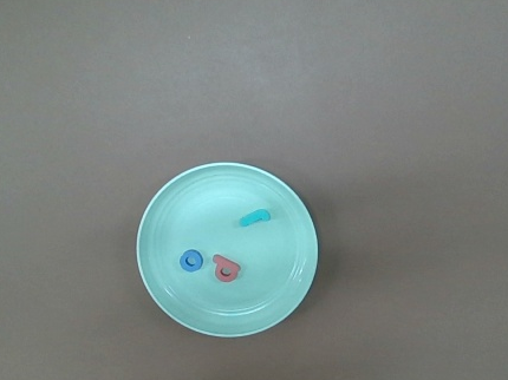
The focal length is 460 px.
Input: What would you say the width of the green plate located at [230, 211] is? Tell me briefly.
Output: The width of the green plate located at [230, 211] is 0.198 metres.
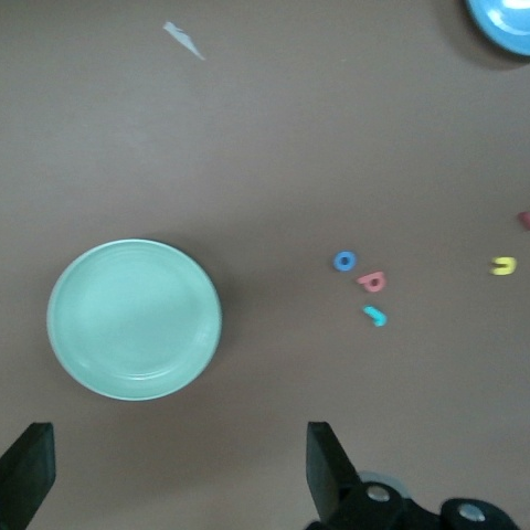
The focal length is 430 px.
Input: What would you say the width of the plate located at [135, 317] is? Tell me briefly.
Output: The width of the plate located at [135, 317] is 0.201 metres.
